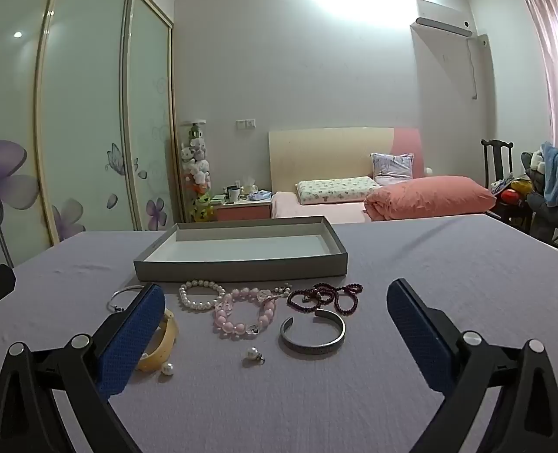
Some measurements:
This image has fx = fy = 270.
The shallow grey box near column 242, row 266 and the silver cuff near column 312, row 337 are 6.0 in apart.
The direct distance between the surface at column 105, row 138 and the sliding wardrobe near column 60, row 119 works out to 16.1 in.
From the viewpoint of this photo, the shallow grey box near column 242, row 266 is 14.6 in away.
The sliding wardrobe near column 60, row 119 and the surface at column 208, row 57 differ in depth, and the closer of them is the sliding wardrobe near column 60, row 119.
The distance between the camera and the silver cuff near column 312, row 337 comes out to 10.2 in.
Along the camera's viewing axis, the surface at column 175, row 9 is 75.2 in out.
